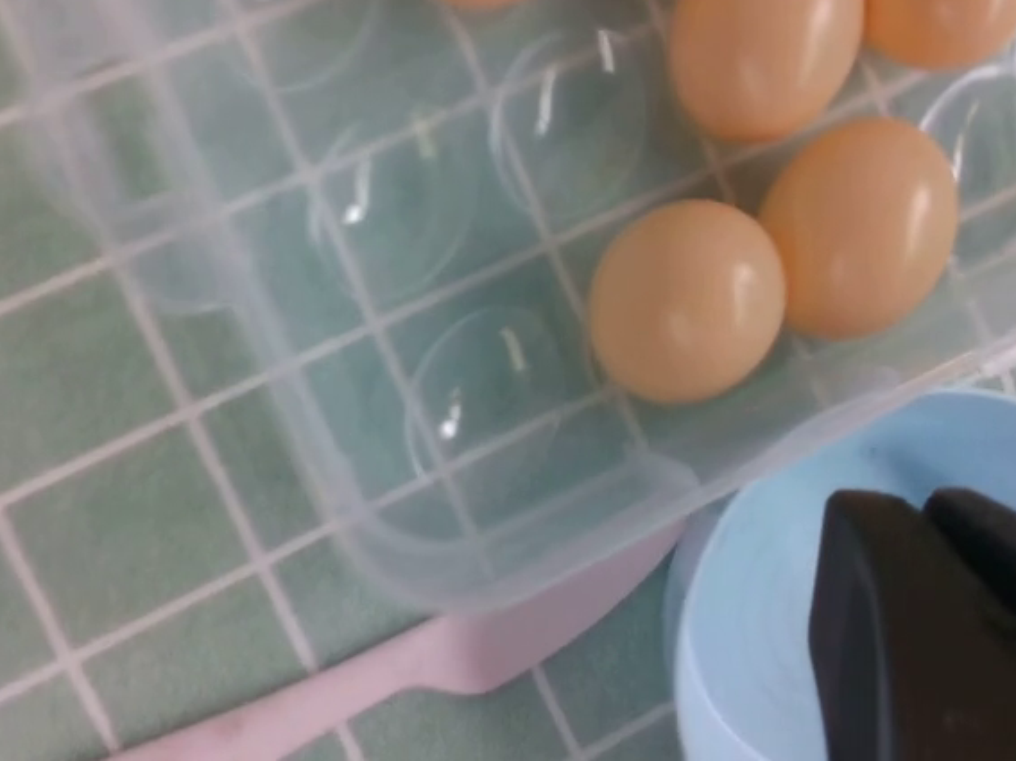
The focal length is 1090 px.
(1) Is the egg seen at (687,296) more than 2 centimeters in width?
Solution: Yes.
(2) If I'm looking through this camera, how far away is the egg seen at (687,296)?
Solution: 23.1 centimeters.
